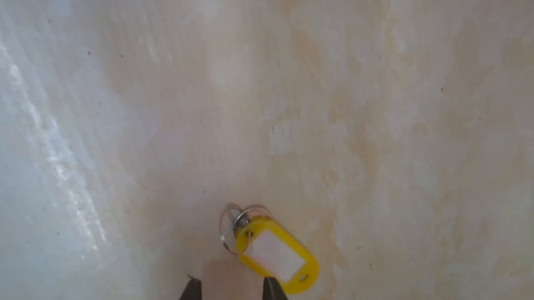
Input: From the fingertips, how far forward (along the gripper axis) is the yellow tag? In inches, please.
Output: about 0.7 inches
Input: Relative to the gripper, is the yellow tag on the left? Reply YES or NO.
Output: NO
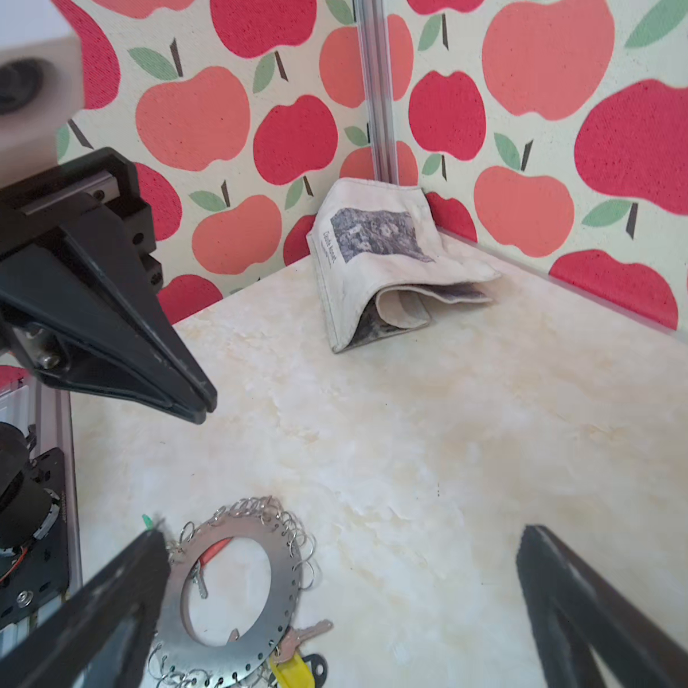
Input: From the fingertips, how far forward (along the gripper axis) is the grey plate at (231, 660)? In inches, please.
Output: about 4.4 inches
Input: Relative to the gripper, is the grey plate on the left? Reply YES or NO.
Output: YES
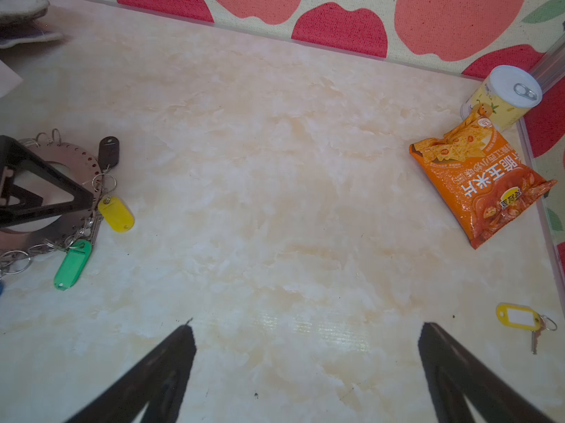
Input: From the fingertips, how far forward (along the gripper axis) is the orange snack packet? In inches, please.
Output: about 8.2 inches
Input: Relative to the gripper, is the orange snack packet on the left? Reply YES or NO.
Output: NO
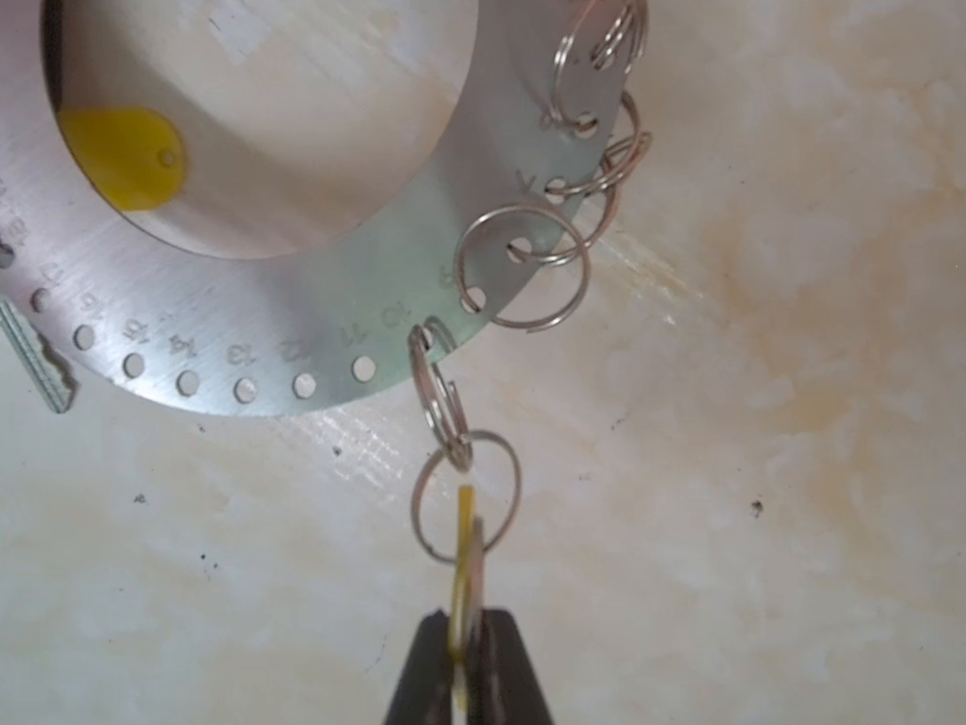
Input: From the fingertips, how far forward (along the gripper axis) is the yellow tag at (130, 155)? In inches, please.
Output: about 3.3 inches
Input: Relative to the gripper, is the yellow tag at (130, 155) on the left? Reply YES or NO.
Output: YES
